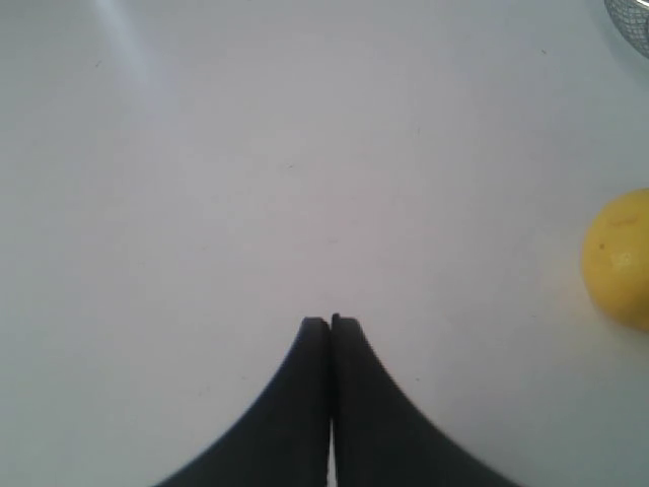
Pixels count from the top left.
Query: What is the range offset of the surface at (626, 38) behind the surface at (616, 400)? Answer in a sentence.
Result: From the viewpoint, the surface at (626, 38) is farther than the surface at (616, 400) by approximately 5.6 inches.
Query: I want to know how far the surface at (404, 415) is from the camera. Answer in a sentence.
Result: The camera sees the surface at (404, 415) at a depth of 3.0 inches.
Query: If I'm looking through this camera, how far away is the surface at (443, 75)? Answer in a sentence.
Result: Judging by eye, the surface at (443, 75) is 14.2 inches from the camera.
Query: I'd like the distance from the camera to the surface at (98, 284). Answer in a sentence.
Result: The estimated depth of the surface at (98, 284) from the camera is 10.9 inches.
